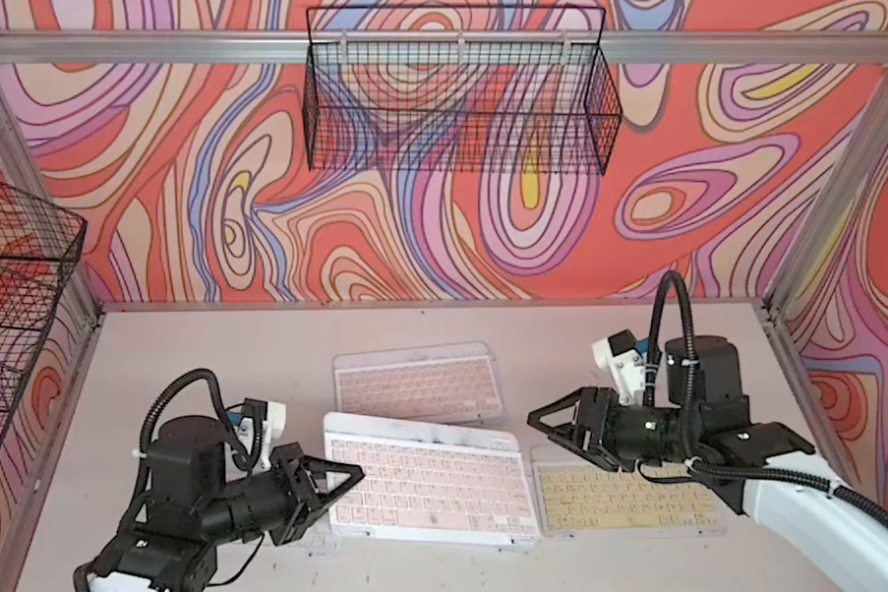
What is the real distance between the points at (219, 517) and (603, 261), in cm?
81.0
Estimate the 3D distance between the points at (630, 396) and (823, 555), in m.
0.27
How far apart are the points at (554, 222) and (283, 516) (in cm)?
68.8
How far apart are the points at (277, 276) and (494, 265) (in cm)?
36.6
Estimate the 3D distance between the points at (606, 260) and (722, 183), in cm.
20.8
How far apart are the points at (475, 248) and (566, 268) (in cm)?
16.3
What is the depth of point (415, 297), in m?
1.26
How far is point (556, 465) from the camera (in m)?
1.02
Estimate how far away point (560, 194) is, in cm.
110.8
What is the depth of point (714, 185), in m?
1.10
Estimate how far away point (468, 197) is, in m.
1.12
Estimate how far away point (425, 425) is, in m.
0.85
